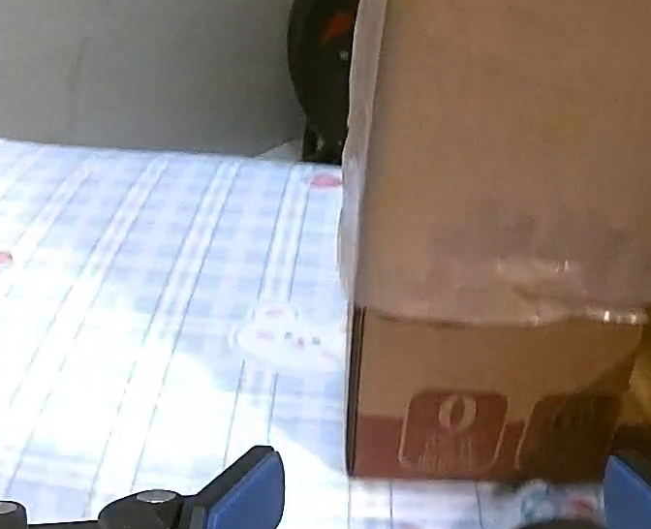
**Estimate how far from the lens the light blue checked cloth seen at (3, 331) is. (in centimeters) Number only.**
35.7

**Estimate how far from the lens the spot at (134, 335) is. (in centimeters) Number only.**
36.1

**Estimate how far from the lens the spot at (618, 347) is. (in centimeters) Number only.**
23.8

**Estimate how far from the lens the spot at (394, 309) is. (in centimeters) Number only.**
23.4

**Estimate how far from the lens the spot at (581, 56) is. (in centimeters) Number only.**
18.0

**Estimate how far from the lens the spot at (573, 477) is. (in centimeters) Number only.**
27.9

